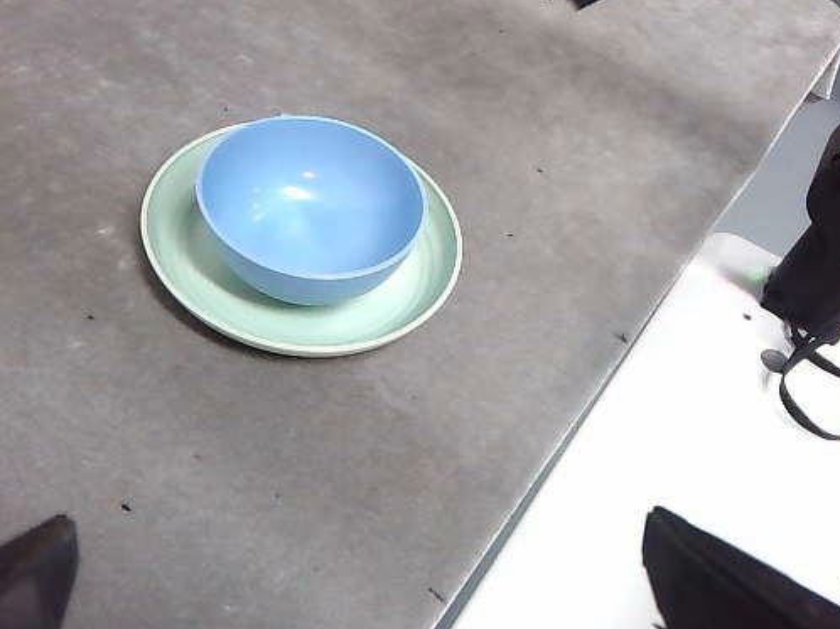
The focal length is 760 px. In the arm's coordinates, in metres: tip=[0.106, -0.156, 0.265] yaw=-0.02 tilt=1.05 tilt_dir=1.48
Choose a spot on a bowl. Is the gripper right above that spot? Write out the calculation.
Bowl: at (307, 204)
Going straight down, the gripper lands: below the image
Error right in the image: about -0.012 m
Error up in the image: about 0.340 m
Image right, in the arm's axes = (cos(yaw), sin(yaw)) = (cos(-0.02), sin(-0.02)) = (1.000, -0.020)
Image up, in the arm's axes = (-sin(yaw), cos(yaw)) = (0.020, 1.000)
Move = error right * image right + error up * image up = -0.012 * (1.000, -0.020) + 0.340 * (0.020, 1.000) = (-0.005, 0.340) m
New position = tip + move = (0.106, -0.156) + (-0.005, 0.340) = (0.101, 0.184) m
Length of the move = sqrt((-0.005)^2 + 0.340^2) = 0.340 m
Lined up (within 0.02 m)? 0.340 >= 0.02, so no
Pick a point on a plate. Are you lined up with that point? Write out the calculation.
Plate: at (427, 282)
Going straight down, the gripper lands: below the image
Error right in the image: about 0.068 m
Error up in the image: about 0.293 m
Image right, in the arm's axes = (cos(yaw), sin(yaw)) = (cos(-0.02), sin(-0.02)) = (1.000, -0.020)
Image up, in the arm's axes = (-sin(yaw), cos(yaw)) = (0.020, 1.000)
Move = error right * image right + error up * image up = 0.068 * (1.000, -0.020) + 0.293 * (0.020, 1.000) = (0.074, 0.292) m
New position = tip + move = (0.106, -0.156) + (0.074, 0.292) = (0.180, 0.136) m
Length of the move = sqrt(0.074^2 + 0.292^2) = 0.301 m
Lined up (within 0.02 m)? 0.301 >= 0.02, so no
